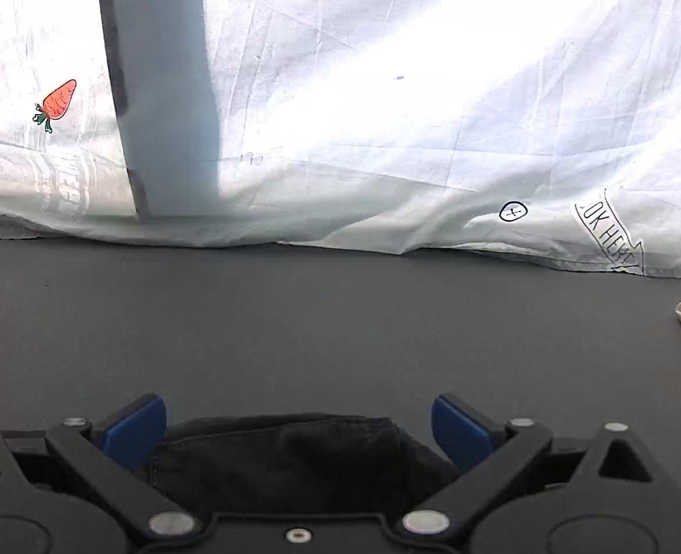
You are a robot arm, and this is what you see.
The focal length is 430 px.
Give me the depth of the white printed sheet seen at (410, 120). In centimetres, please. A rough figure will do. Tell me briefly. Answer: Estimated at 34 cm.
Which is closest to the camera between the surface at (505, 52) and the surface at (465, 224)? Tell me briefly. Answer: The surface at (505, 52) is nearer.
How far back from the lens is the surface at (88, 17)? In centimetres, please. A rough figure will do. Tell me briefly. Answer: Maybe 27 cm.
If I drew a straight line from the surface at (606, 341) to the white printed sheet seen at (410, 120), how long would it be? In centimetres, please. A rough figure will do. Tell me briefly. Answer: approx 25 cm
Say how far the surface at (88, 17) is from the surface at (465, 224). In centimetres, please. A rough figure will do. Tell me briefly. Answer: Approximately 38 cm.
